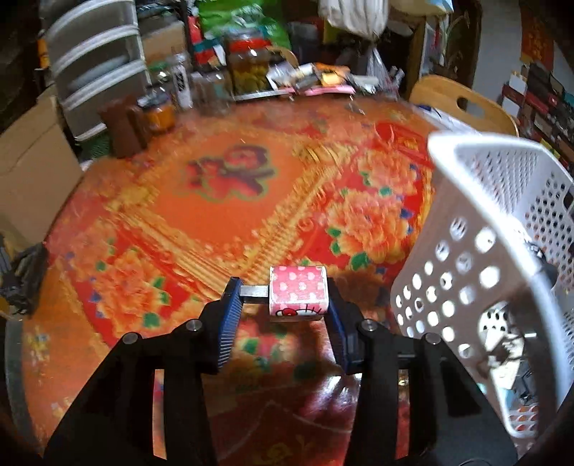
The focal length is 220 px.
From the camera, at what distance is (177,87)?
39.8 cm

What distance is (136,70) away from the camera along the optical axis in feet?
1.07

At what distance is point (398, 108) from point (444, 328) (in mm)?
525

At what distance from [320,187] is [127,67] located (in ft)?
1.62

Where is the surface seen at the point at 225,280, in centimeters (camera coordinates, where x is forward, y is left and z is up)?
(17.9, 4.6, -4.5)

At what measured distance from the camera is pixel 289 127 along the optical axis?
1.137ft

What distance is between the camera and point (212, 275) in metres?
0.18

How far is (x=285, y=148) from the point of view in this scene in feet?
0.99

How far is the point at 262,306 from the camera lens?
0.534 ft

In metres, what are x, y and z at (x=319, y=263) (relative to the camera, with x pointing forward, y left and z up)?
(0.184, -0.033, -0.031)

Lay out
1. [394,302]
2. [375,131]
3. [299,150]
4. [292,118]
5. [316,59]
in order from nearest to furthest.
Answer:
[394,302], [299,150], [375,131], [292,118], [316,59]

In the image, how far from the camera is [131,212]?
0.24 meters

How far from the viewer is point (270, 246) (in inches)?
7.83

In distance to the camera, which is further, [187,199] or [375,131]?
[375,131]

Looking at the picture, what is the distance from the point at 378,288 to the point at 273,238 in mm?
103

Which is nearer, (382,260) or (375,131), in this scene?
(382,260)

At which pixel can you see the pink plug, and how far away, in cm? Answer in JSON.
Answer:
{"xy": [298, 296], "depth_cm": 9.9}

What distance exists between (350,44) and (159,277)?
3.387 ft
